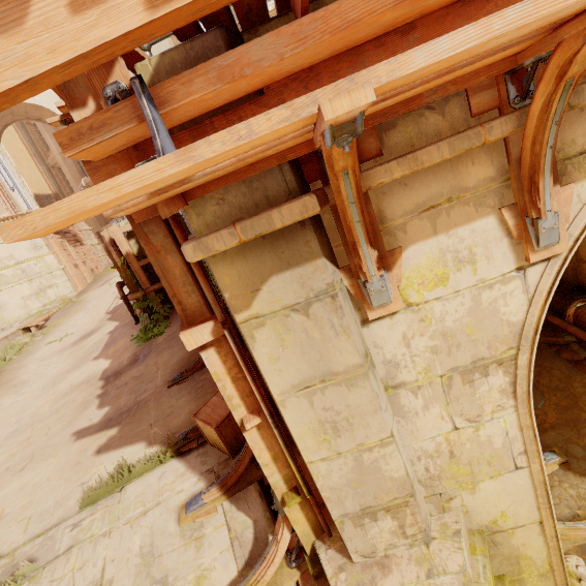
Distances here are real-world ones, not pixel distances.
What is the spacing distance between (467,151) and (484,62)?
49cm

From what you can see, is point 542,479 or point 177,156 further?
point 542,479

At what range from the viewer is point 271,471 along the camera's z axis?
292 cm

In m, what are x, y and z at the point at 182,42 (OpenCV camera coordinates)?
(-0.59, -1.35, 1.80)

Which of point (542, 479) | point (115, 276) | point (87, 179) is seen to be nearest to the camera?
point (542, 479)

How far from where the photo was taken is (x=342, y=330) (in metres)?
2.18

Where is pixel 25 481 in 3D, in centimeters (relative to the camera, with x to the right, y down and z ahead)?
(-473, 334, 612)

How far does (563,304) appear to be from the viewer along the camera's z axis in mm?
7127

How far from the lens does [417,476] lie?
280 cm

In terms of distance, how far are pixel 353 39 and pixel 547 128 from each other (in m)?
1.13

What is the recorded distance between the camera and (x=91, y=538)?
4.51m

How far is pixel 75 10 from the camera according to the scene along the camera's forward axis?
1.22 meters

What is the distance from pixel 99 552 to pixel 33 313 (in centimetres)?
1820

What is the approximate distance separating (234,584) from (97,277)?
23.2 metres

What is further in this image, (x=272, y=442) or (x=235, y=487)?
(x=235, y=487)

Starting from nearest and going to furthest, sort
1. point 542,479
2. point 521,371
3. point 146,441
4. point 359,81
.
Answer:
point 359,81, point 521,371, point 542,479, point 146,441

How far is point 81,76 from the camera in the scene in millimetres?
2061

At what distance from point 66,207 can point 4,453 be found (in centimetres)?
905

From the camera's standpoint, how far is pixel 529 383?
2443 mm

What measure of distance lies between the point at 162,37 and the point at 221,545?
15.9 feet

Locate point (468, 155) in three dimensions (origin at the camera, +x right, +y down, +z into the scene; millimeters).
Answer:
(1104, -861, 2013)

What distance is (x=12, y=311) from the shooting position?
58.0ft

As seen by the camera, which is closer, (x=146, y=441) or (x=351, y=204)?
(x=351, y=204)
